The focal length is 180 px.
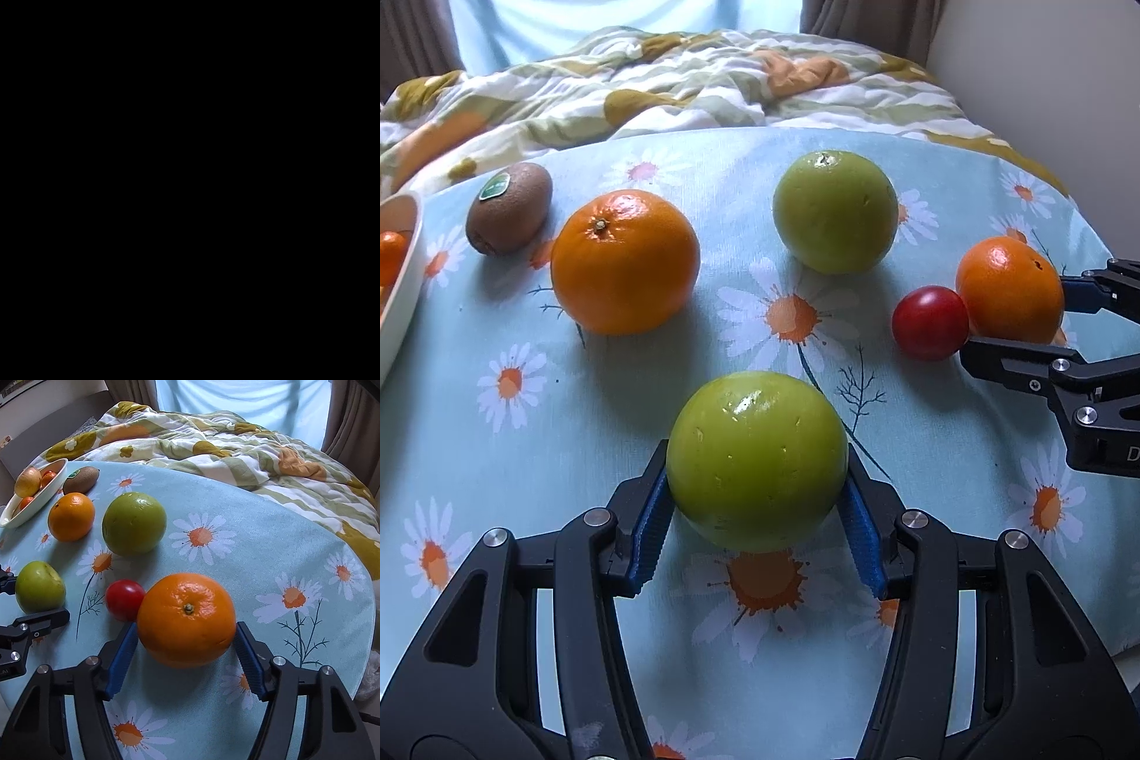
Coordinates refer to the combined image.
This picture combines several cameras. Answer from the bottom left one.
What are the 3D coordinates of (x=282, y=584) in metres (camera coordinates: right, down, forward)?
(0.078, 0.012, 0.136)

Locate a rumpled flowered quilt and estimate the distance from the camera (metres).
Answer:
(242, 456), 0.471 metres

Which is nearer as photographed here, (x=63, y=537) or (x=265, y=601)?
(x=265, y=601)

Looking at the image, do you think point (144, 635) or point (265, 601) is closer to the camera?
point (144, 635)

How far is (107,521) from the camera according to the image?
5.00 inches

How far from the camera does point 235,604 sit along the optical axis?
0.434ft

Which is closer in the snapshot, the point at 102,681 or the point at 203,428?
the point at 102,681

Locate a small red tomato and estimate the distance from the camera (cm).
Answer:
[124, 600], 11.3 cm

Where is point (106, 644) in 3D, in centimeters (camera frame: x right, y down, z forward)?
(-4.5, 4.0, 8.4)

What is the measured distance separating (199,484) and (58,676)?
0.228 metres

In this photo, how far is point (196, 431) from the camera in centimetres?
64.6

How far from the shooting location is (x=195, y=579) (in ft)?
0.333

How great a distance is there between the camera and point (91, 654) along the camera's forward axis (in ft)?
0.390

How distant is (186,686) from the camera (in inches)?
4.17

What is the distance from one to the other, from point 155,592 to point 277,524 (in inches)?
5.67

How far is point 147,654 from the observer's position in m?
0.119

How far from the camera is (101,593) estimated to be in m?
0.145

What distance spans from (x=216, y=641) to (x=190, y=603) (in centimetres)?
2.4

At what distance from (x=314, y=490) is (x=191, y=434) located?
1.802 feet
